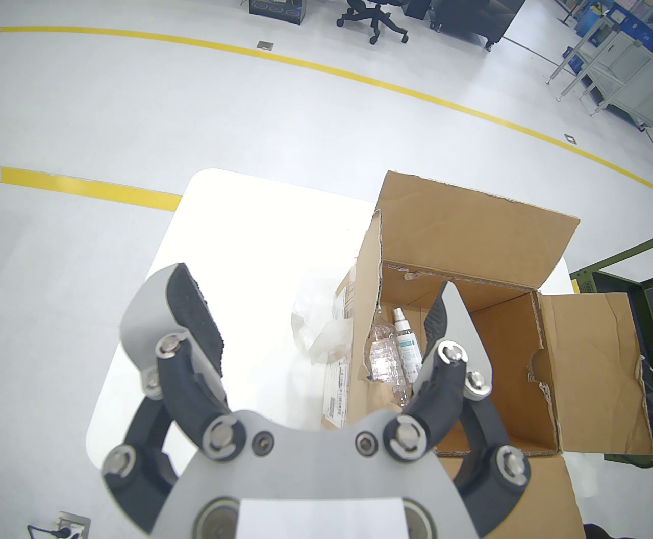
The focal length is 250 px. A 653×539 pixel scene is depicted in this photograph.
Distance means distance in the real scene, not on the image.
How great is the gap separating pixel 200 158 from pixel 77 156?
0.62 meters

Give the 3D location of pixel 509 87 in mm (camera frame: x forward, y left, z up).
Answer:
(2242, -1905, 1834)

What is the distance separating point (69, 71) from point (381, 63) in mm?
2279

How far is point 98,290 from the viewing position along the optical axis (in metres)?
0.96

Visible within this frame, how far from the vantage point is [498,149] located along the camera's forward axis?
180.4 centimetres

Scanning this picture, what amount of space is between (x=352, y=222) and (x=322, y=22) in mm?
2604

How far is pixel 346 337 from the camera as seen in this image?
329 millimetres

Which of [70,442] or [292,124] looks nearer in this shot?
[70,442]

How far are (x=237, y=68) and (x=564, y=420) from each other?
2285mm

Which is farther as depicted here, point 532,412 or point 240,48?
point 240,48

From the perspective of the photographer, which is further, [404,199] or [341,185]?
[341,185]

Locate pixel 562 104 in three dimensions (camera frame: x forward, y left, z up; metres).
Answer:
(2.356, -2.647, 1.807)

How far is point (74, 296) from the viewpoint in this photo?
0.94 meters

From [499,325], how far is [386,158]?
4.551ft

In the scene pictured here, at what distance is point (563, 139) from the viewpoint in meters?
2.07

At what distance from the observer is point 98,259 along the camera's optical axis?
1010 mm

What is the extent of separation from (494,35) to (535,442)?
3.76 m

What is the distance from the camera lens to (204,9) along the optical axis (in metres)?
1.86

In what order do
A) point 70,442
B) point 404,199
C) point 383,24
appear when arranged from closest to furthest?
point 404,199 < point 70,442 < point 383,24

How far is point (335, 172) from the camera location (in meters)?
1.43

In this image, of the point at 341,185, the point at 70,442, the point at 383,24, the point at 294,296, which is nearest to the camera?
the point at 294,296

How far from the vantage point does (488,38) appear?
2.36m

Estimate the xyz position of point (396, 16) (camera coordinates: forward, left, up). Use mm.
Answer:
(2391, -827, 2711)
